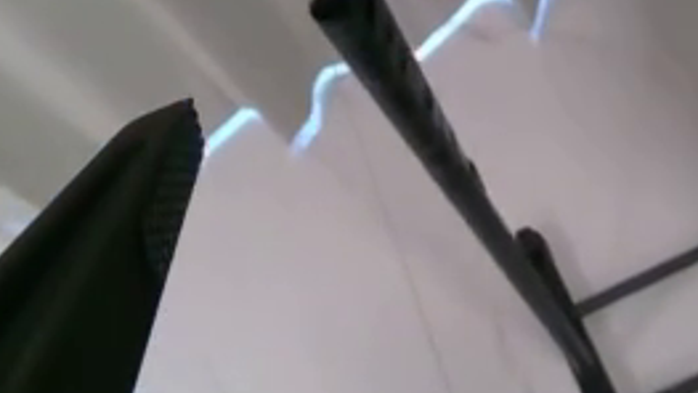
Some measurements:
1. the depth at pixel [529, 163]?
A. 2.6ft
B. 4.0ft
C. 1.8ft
B.
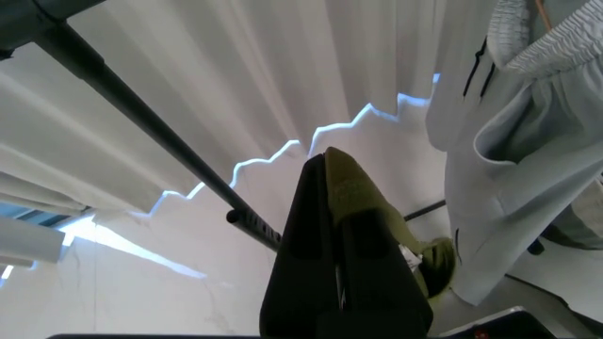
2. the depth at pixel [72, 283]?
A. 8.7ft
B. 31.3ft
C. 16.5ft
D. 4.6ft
D.
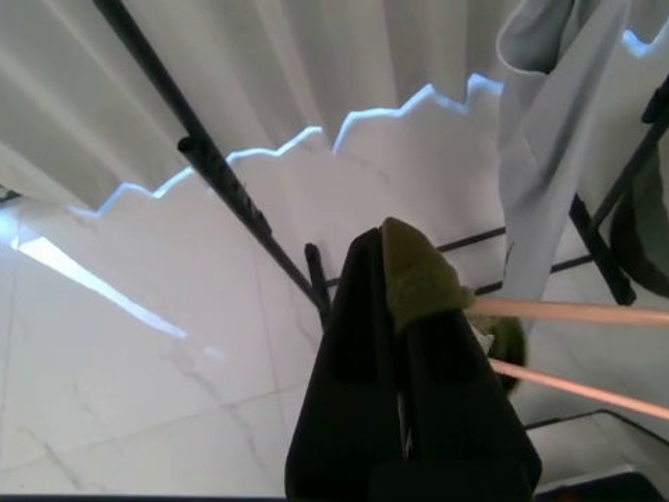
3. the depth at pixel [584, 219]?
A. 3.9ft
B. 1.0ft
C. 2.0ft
A.
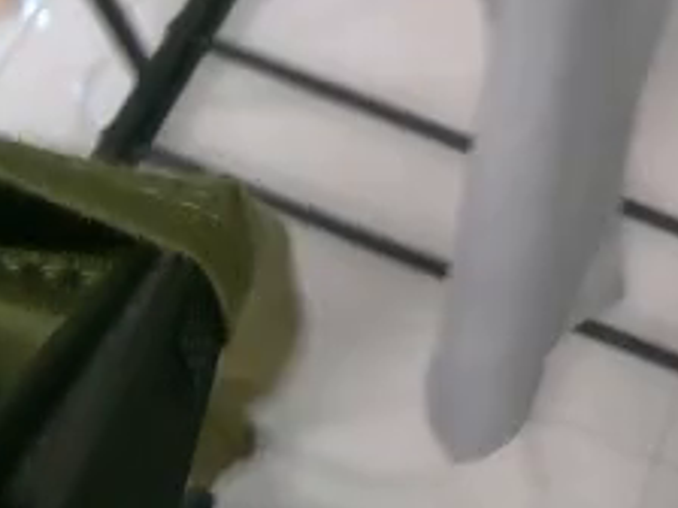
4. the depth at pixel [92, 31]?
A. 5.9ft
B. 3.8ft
B.
